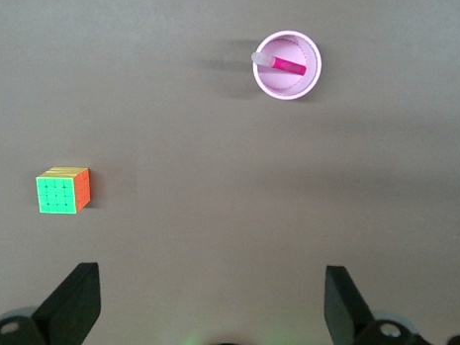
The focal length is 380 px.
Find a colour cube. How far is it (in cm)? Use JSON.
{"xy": [62, 186], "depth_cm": 59.0}
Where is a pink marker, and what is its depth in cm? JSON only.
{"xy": [263, 59], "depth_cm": 49.8}
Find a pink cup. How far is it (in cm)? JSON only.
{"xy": [291, 45], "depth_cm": 58.5}
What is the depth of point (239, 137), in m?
0.629
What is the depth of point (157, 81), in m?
0.612
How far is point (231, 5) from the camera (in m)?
0.584
